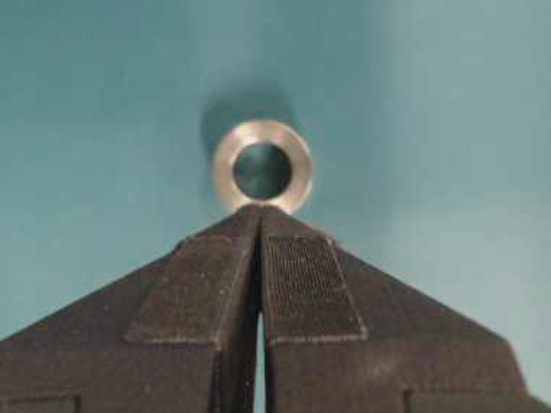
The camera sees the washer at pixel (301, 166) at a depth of 22.1cm.
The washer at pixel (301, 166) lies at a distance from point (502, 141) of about 5.2cm.
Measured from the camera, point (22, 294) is 23.3cm away.
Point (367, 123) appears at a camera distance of 22.9cm.
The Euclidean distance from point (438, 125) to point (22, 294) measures 11.3cm.
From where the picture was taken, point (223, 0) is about 22.6cm away.
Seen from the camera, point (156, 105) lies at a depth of 22.8cm.
